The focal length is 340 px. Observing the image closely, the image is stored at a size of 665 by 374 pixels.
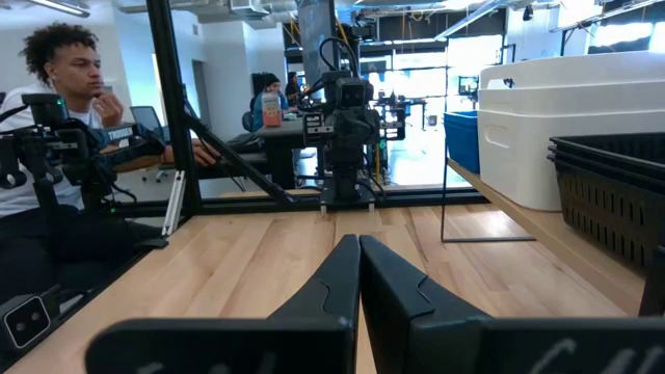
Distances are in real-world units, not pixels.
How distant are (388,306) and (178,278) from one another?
51.3 centimetres

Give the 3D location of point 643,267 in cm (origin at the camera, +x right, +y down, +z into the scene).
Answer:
(17.3, 4.3, 18.5)

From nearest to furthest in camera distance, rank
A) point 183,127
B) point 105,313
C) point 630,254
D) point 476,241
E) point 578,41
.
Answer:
point 630,254 → point 105,313 → point 476,241 → point 183,127 → point 578,41

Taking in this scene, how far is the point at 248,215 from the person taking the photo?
0.77 meters

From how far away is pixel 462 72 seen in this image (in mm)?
4062

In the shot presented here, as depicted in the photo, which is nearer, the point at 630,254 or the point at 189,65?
the point at 630,254

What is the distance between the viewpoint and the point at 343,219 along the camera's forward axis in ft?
2.33

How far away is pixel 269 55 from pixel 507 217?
4.45 m

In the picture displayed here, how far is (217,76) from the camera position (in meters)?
4.58

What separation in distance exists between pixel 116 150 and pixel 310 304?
2.760 feet

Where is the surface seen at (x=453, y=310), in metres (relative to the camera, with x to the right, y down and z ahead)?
(0.022, 0.022, 0.061)

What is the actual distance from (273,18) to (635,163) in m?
4.92

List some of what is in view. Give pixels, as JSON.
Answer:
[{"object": "person", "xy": [78, 78]}]

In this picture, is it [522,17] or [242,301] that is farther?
[522,17]

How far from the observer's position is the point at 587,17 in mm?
3833

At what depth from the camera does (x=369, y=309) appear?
89 mm

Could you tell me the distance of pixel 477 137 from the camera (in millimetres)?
402

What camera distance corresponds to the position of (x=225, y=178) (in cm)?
104.6
